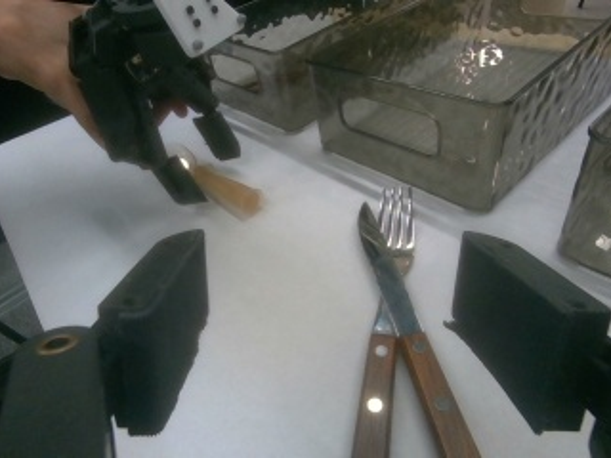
> Please tell me the depth of the fork near [396, 216] as seen from the camera. Answer in m.
0.277
> Please tell me the depth of the knife near [386, 266] as seen from the camera. Answer in m.
0.238
> Please tell me the depth of the surface at [71, 71] as seen from the camera. Answer in m.
0.241
> Please tell me the depth of the surface at [65, 21] as seen from the camera. Answer in m.
0.255
> Please tell me the depth of the surface at [142, 187] as seen from the camera. Answer in m.
0.356
